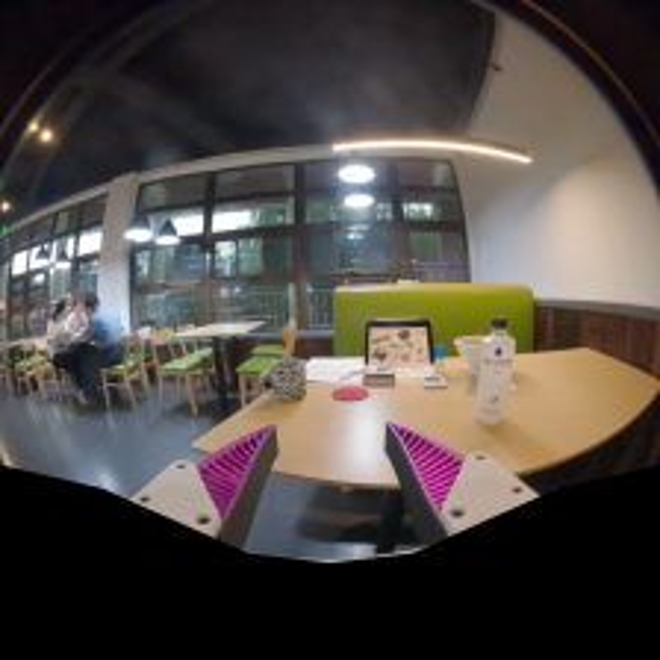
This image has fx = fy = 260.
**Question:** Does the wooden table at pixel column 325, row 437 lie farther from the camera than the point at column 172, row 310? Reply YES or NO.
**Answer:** NO.

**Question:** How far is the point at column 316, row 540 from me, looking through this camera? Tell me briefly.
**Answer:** 0.77 metres or so.

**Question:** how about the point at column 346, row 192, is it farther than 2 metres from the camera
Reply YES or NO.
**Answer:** YES.

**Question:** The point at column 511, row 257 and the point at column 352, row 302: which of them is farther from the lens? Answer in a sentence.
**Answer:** The point at column 511, row 257 is further away.

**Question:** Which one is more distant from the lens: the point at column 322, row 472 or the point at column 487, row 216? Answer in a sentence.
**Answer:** The point at column 487, row 216 is more distant.

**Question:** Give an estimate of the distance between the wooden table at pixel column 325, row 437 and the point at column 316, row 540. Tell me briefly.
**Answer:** ~0.78 metres

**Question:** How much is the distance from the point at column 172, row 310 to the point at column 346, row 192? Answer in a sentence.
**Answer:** That's roughly 3.02 metres.

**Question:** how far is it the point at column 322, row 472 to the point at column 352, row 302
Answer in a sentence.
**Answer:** They're about 1.26 metres apart.

